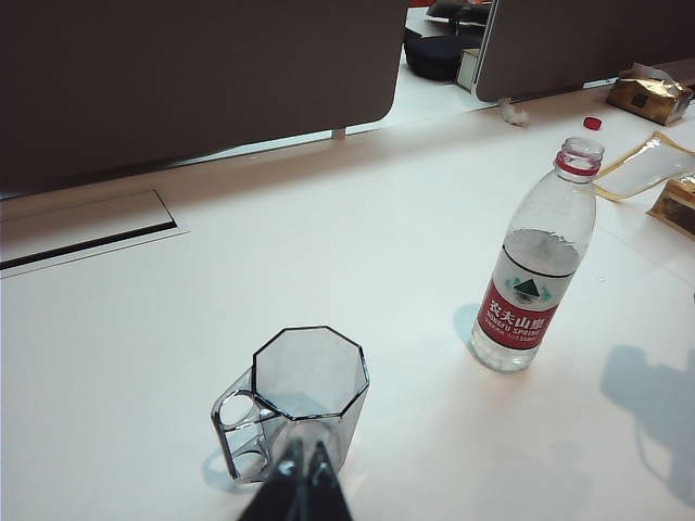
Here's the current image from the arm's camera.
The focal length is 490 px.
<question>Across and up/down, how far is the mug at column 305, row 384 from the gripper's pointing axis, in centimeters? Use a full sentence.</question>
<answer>It's 3.4 cm to the left and 19.8 cm down in the gripper's frame.</answer>
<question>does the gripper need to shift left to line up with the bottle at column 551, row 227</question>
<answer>no</answer>
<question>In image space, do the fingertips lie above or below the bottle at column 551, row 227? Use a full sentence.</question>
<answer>In the photo, the fingertips are below the bottle at column 551, row 227.</answer>
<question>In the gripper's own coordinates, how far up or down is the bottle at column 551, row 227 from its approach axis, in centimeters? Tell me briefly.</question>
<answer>Shift 7.5 cm down.</answer>
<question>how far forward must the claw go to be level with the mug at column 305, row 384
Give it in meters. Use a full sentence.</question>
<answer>The along-axis distance from the fingertips to the mug at column 305, row 384 works out to 0.232 m.</answer>
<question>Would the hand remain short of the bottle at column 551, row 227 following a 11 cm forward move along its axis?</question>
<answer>yes</answer>
